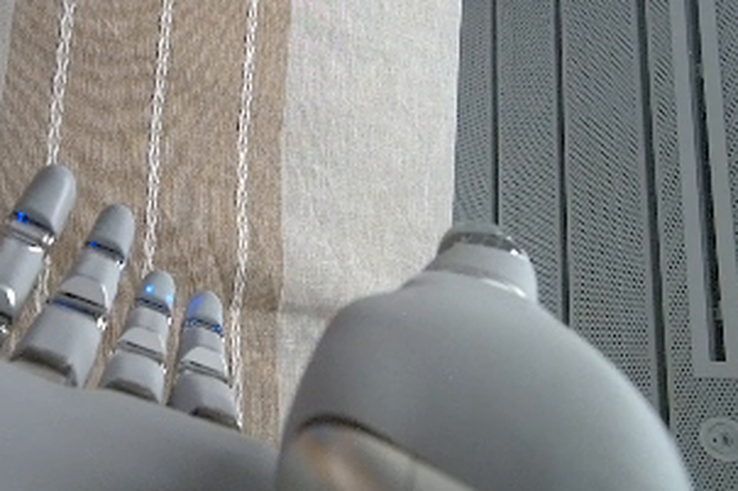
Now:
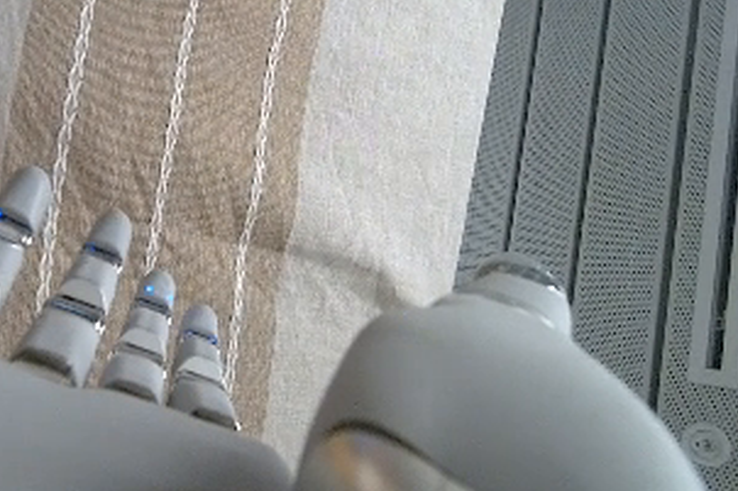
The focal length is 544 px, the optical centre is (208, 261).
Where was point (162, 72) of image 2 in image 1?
[136, 151]
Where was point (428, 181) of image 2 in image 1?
[410, 220]
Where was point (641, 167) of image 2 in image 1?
[614, 169]
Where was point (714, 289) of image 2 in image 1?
[705, 281]
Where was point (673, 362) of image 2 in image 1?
[677, 357]
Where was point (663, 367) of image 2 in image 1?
[668, 363]
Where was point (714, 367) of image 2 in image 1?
[719, 359]
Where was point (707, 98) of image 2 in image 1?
[667, 97]
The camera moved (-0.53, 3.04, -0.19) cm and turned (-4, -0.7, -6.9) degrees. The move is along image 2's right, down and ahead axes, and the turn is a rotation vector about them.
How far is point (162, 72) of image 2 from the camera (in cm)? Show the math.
In image 1: (136, 151)
Lens distortion: small, but non-square pixels can throw off triangulation
Depth by eye ≈ 58.7 cm
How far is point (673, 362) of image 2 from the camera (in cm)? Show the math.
In image 1: (677, 357)
Lens distortion: small, but non-square pixels can throw off triangulation
Depth by eye ≈ 107.9 cm
